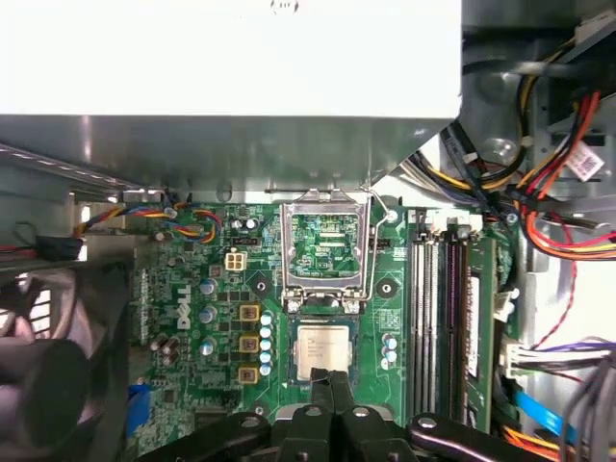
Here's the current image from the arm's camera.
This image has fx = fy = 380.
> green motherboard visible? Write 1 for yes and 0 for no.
1
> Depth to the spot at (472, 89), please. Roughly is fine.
239 mm or so.
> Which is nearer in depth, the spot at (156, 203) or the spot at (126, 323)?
Pretty sure it's the spot at (126, 323).
